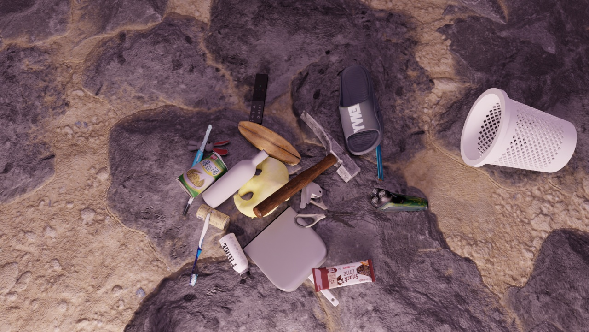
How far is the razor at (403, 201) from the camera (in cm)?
106.3
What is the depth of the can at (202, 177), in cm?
109.1
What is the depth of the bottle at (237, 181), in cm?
107.6
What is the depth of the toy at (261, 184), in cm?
108.6
